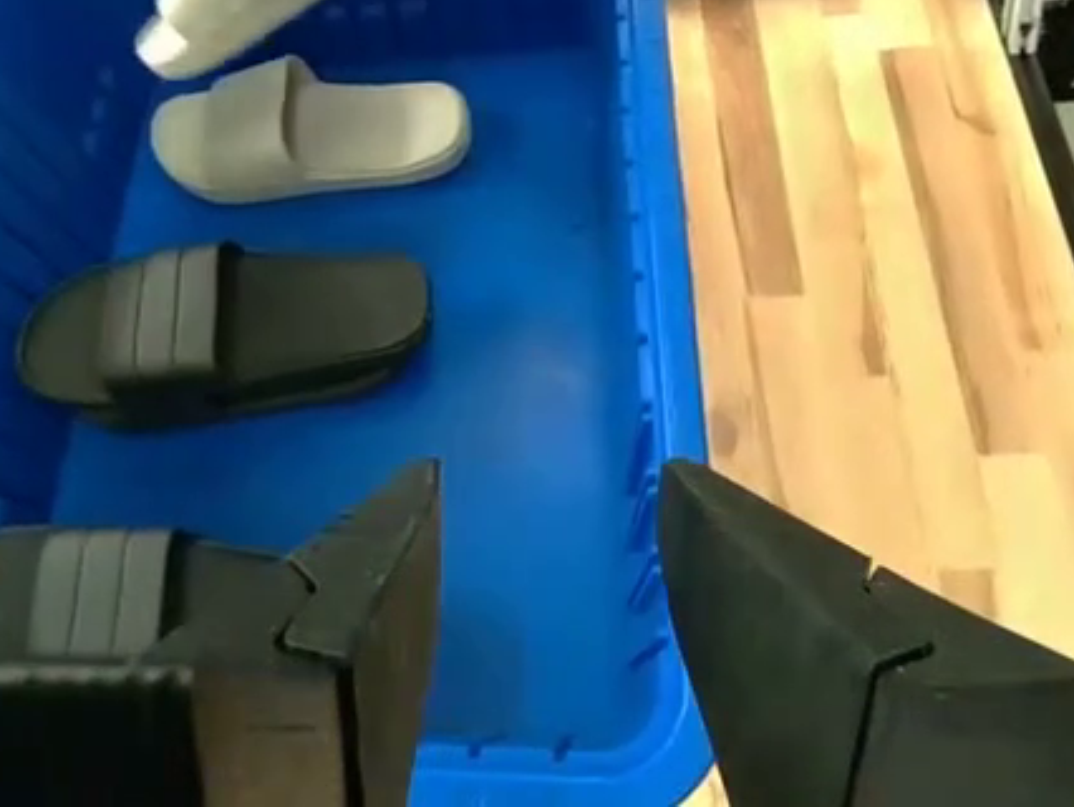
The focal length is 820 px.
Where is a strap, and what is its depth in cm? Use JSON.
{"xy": [102, 566], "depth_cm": 41.8}
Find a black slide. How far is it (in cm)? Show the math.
Position in the image: (202, 331)
Endpoints: (19, 362), (428, 297)
Apparent span = √((428 − 19)² + (362 − 297)²) = 414 px
True span ≈ 25.2 cm
Depth = focal length × true span / apparent span = 820 × 25.2 / 414 = 49.9 cm
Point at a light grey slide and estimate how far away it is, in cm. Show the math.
Position in the image: (271, 137)
Endpoints: (152, 143), (465, 106)
Apparent span = √((465 − 152)² + (143 − 106)²) = 315 px
True span ≈ 25.4 cm
Depth = focal length × true span / apparent span = 820 × 25.4 / 315 = 66.1 cm
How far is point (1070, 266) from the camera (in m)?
0.552
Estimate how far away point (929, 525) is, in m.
0.498
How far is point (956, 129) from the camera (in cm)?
60.5
